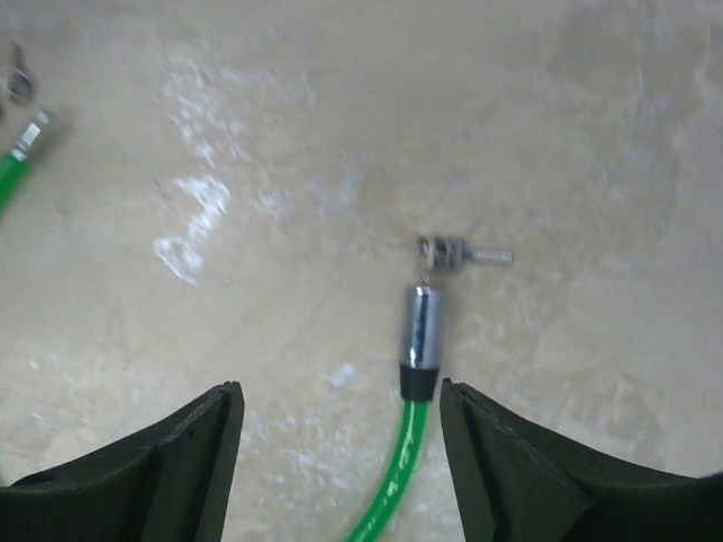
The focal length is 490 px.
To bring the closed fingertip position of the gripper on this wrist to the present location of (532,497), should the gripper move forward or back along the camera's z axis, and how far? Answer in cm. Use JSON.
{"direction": "back", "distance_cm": 7.0}

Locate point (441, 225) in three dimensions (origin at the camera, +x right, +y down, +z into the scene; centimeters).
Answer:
(4.2, -2.4, 26.1)

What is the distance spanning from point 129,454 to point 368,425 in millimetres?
198

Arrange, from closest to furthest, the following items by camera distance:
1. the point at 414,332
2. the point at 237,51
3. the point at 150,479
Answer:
the point at 150,479
the point at 414,332
the point at 237,51

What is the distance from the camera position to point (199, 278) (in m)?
0.273

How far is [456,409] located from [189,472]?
6.5 centimetres

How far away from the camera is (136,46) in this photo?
27.3 centimetres

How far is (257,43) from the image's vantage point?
0.874ft

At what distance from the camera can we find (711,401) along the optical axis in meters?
0.251

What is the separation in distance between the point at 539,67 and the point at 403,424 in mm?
197

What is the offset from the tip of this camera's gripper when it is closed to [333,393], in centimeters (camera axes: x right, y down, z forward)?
(-0.9, 2.9, 12.3)

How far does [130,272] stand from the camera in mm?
277

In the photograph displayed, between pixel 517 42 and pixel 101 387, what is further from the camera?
pixel 101 387

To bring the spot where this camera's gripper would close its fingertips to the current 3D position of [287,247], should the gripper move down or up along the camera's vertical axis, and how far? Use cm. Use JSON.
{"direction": "up", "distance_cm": 5.0}

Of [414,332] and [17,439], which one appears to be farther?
[17,439]

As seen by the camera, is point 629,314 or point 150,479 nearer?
point 150,479

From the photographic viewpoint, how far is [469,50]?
10.10 inches

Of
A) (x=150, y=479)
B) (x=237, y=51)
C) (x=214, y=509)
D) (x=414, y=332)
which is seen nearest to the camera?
(x=150, y=479)

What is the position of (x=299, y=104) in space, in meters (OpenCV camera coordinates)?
(-0.034, -0.090, 0.265)

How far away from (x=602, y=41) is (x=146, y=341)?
0.293 metres

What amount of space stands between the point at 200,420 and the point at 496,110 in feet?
0.718

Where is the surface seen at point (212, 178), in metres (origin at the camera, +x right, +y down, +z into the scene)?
(-0.083, -0.051, 0.271)

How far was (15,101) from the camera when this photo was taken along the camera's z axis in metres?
0.279

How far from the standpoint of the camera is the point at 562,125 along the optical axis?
0.831 ft

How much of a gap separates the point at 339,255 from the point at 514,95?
0.404 feet

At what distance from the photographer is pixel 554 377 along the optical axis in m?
0.257

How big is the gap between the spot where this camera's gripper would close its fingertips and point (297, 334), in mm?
127
